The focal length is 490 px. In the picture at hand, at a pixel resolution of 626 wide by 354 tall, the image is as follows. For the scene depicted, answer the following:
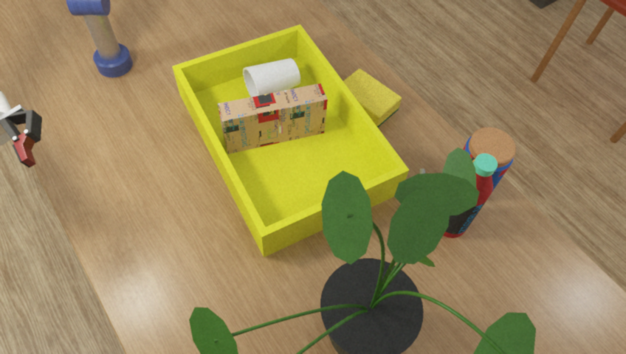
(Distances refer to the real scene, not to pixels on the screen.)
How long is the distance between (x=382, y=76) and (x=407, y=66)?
1088mm

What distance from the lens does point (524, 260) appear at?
797 mm

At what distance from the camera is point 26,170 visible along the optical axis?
1.688 m

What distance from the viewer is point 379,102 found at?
3.006 ft

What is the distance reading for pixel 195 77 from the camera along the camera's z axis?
92.2 centimetres

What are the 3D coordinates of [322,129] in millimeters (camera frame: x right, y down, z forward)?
(17, -87, 901)

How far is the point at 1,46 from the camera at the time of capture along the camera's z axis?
100.2 cm

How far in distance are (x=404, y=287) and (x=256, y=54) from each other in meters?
0.543

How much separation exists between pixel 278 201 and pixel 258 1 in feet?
1.705

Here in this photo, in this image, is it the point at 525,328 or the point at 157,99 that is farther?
the point at 157,99

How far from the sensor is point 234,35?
1.048 m

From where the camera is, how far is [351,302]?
62.6 centimetres

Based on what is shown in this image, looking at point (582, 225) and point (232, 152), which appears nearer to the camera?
point (232, 152)

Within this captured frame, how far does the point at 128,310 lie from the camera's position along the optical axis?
72.7 centimetres

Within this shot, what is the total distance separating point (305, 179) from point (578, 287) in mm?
470

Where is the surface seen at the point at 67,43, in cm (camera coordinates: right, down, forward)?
(-50.4, -27.5, 101.4)

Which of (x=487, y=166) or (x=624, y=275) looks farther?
(x=624, y=275)
